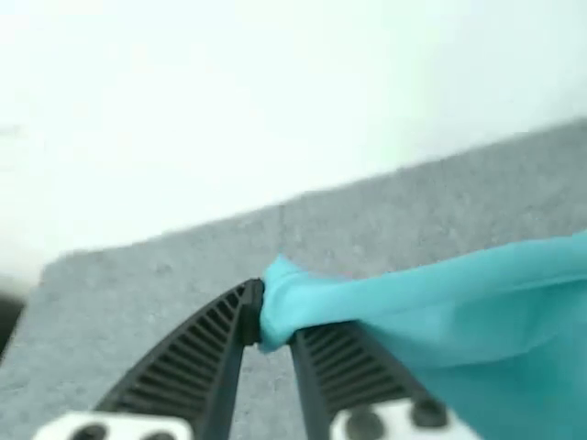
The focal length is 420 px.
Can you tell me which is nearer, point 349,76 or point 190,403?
point 190,403

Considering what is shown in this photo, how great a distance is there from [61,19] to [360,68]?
0.252 m

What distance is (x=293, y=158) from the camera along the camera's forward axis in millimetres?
443

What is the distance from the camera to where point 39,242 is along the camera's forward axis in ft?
1.748

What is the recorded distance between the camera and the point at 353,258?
36.9 centimetres

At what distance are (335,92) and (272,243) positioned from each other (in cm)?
16.1

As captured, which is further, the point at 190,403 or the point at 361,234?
the point at 361,234

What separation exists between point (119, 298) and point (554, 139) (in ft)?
1.464

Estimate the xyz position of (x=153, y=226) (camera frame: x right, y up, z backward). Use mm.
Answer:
(-162, -13, -513)

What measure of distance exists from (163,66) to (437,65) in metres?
0.244

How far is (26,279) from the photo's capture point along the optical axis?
1.911 feet

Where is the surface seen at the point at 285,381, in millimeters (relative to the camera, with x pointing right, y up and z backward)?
(0, -130, -329)

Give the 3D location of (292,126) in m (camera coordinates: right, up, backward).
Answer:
(0.006, 0.090, -0.418)

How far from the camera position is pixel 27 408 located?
0.401 metres

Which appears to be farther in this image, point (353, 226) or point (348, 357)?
point (353, 226)

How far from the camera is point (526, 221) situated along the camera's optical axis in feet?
1.067

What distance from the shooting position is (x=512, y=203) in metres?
0.336

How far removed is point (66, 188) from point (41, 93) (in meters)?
0.120

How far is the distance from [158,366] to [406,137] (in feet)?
1.229

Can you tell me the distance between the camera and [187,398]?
3.32 inches

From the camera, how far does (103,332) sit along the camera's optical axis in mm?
431
